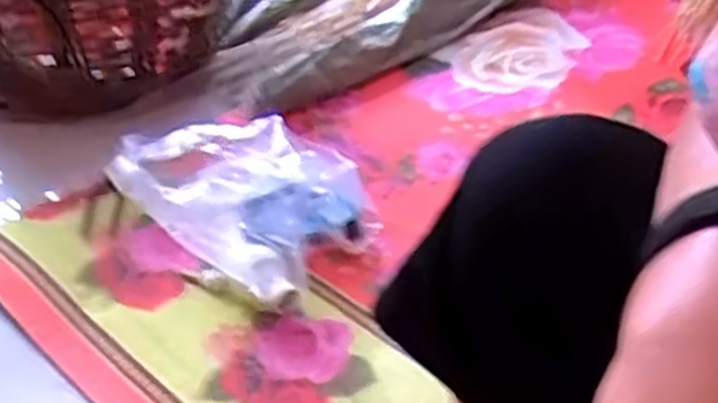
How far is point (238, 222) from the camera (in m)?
0.938
